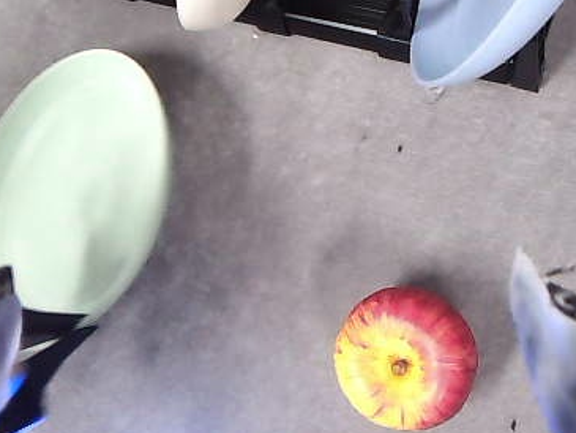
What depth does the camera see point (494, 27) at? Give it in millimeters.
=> approx. 293 millimeters
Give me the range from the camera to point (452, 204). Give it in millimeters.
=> approx. 421 millimeters
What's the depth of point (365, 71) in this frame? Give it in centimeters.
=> approx. 45.2 centimeters
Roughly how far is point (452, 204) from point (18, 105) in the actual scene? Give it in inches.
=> approx. 12.3 inches
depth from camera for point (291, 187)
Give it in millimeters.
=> approx. 454 millimeters
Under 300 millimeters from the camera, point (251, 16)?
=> no
